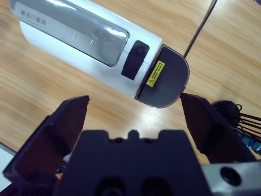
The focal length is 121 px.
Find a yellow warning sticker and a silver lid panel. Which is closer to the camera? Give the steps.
Yellow warning sticker: at (155, 73), depth ≈ 21.1 cm
Silver lid panel: at (70, 22), depth ≈ 15.4 cm
Compare the depths: 15.4 < 21.1
Answer: silver lid panel
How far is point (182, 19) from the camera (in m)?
0.35
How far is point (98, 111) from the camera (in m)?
0.39
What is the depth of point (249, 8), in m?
0.34
